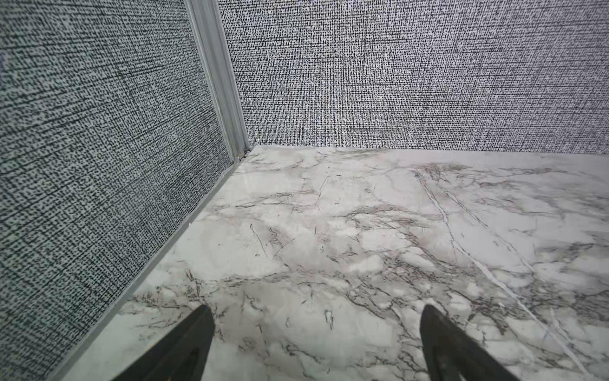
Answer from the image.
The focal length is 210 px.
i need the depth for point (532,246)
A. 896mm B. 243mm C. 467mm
B
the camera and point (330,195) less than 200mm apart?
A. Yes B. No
B
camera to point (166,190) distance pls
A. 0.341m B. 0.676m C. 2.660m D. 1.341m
A
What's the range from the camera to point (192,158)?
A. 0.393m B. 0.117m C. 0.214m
A
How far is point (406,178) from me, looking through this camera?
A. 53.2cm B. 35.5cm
B
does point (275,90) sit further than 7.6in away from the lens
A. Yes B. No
A
